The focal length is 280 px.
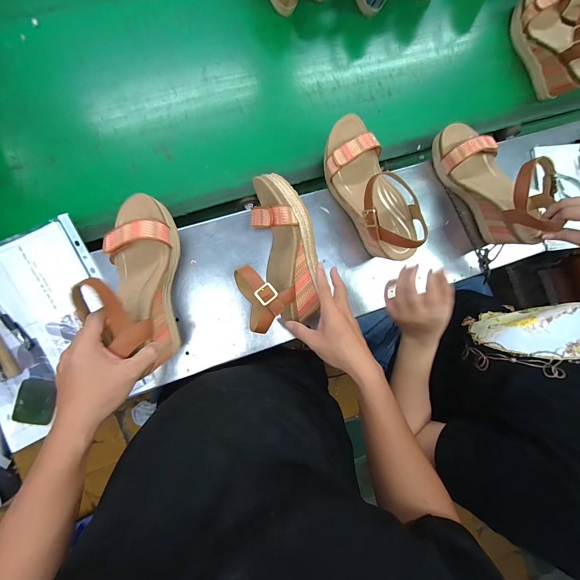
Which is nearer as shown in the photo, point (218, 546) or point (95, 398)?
point (218, 546)

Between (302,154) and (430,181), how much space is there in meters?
0.262

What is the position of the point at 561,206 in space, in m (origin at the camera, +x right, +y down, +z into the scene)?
(0.406, -0.124, 0.416)

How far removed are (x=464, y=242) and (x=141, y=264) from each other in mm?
594

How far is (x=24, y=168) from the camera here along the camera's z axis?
0.476 meters

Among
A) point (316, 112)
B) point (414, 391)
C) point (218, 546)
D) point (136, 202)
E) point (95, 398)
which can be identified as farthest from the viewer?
point (316, 112)

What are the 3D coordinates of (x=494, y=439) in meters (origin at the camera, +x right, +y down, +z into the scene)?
(0.249, 0.183, 0.342)

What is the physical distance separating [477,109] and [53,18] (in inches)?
32.22

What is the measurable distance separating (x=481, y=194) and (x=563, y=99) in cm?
38.2

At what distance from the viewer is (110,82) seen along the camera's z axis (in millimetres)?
478

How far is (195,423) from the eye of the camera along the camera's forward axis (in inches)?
11.64

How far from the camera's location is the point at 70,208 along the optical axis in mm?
485

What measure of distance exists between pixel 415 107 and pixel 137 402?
781mm

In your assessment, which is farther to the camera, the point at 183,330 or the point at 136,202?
the point at 183,330

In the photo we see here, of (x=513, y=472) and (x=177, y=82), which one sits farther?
(x=177, y=82)

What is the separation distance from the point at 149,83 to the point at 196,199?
0.213 metres

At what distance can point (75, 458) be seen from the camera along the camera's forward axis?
27.0cm

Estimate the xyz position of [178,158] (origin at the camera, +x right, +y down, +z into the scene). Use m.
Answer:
(-0.202, -0.236, 0.498)

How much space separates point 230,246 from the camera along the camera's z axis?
1.611 feet

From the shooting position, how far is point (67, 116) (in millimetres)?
478

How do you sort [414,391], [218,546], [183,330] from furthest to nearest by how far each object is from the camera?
[183,330] > [414,391] > [218,546]

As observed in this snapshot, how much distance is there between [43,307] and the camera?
0.449 meters

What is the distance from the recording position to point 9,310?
0.438 m
